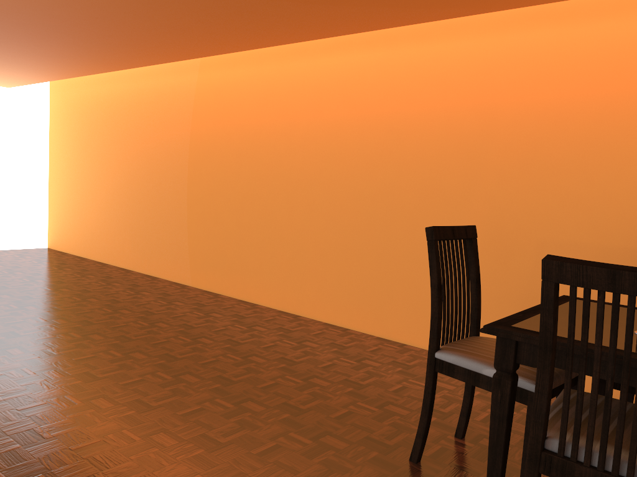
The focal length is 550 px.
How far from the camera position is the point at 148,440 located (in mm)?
1899

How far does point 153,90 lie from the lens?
4.83 meters

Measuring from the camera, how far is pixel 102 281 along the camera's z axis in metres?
4.56

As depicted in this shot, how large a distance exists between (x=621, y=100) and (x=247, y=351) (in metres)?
2.18

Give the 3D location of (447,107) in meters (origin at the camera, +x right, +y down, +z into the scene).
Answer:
(0.71, -0.72, 3.04)

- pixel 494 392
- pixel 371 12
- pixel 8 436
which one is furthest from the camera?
pixel 371 12

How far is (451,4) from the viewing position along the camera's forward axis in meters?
2.36

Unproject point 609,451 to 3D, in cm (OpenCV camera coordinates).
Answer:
(59, 43, 112)

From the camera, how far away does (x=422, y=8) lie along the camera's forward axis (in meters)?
2.44

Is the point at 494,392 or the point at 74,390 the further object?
the point at 74,390

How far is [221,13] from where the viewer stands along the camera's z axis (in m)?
2.70

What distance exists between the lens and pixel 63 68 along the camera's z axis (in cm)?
443

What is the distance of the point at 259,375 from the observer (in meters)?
2.60

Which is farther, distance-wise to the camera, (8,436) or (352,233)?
(352,233)

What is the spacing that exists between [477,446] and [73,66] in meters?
4.01

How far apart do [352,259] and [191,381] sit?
1.39m

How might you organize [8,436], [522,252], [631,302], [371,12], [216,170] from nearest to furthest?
1. [631,302]
2. [8,436]
3. [371,12]
4. [522,252]
5. [216,170]

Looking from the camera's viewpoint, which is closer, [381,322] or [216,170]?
[381,322]

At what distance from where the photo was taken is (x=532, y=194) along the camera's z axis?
2763 millimetres

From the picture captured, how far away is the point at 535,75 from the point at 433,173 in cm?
72

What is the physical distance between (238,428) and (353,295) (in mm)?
1601

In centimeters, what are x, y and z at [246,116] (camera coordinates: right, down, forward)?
(-54, -90, 408)

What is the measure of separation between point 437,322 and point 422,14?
4.89 feet
